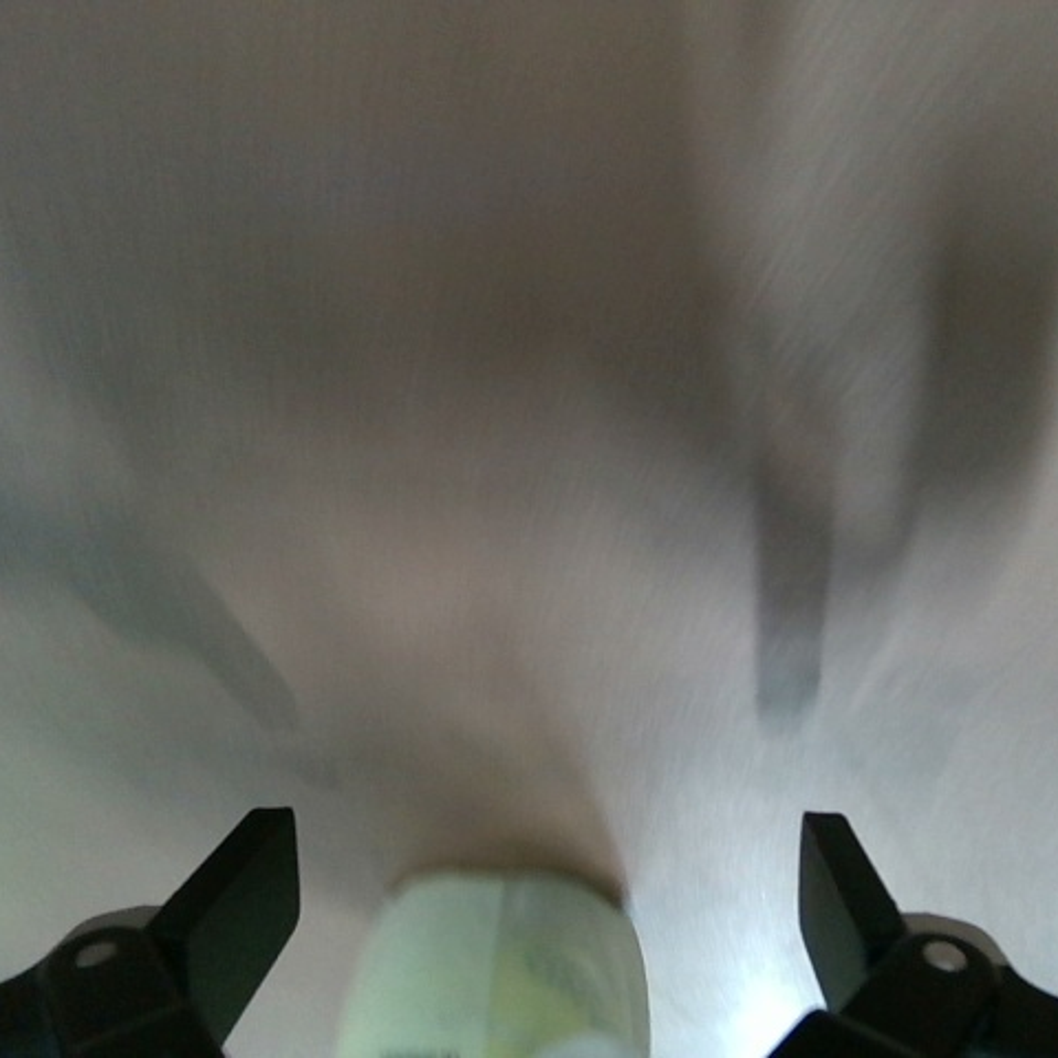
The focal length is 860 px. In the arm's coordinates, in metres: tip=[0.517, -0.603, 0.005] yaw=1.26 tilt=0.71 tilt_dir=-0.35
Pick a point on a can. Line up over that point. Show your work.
Can: at (512, 970)
Going straight down, the gripper lands at: (553, 777)
Gap right in the picture: about -0.010 m
Gap up in the picture: about -0.040 m
Picture right, in the arm's axes = (cos(yaw), sin(yaw)) = (cos(1.26), sin(1.26)) = (0.306, 0.952)
Picture up, in the arm's axes = (-sin(yaw), cos(yaw)) = (-0.952, 0.306)
Move = gap right * picture right + gap up * picture up = -0.010 * (0.306, 0.952) + (-0.040) * (-0.952, 0.306) = (0.035, -0.022) m
New position = tip + move = (0.517, -0.603) + (0.035, -0.022) = (0.552, -0.625) m
Length of the move = sqrt(0.035^2 + (-0.022)^2) = 0.041 m
Lined up to begin with (within 0.02 m)? 0.041 >= 0.02, so no
